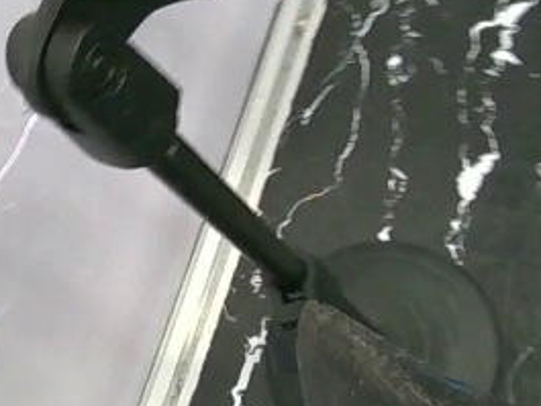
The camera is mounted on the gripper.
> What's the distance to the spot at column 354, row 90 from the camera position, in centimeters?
about 47.7 cm
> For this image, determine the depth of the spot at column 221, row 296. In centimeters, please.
about 45.6 cm
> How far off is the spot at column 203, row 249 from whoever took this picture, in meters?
about 0.471 m
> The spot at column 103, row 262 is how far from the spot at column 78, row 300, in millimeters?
about 26 mm
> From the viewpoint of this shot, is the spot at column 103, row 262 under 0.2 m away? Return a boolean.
false
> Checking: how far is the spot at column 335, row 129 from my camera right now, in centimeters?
about 47.2 cm
